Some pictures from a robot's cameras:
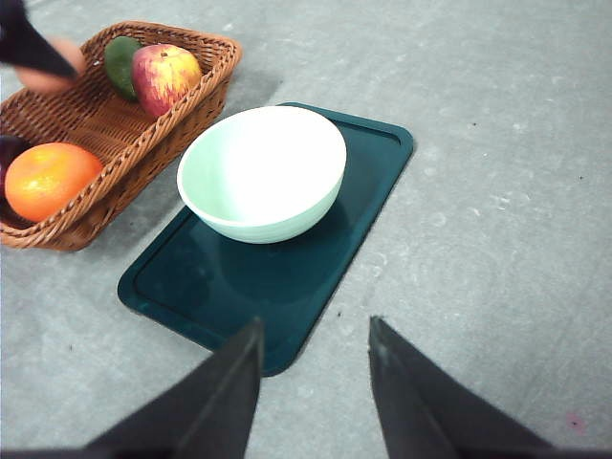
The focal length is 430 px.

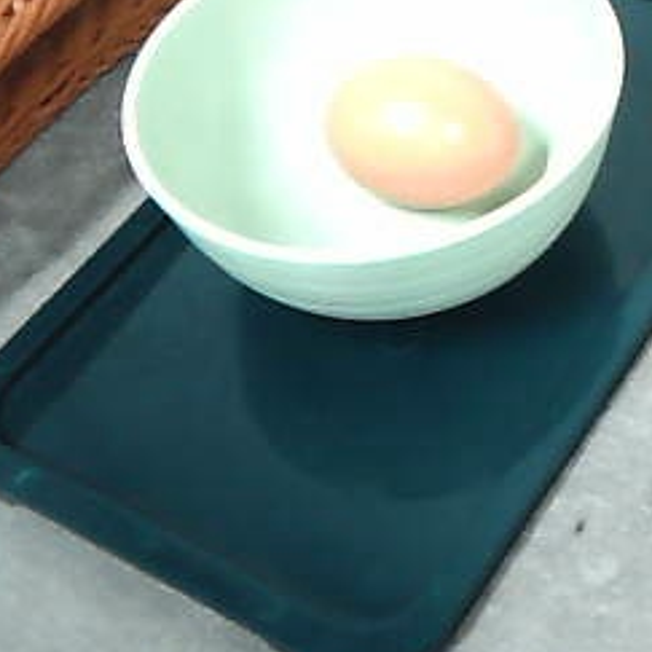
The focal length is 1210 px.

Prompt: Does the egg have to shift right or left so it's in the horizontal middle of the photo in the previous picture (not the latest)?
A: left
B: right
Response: B

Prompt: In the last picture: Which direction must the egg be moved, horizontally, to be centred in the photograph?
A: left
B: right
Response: A

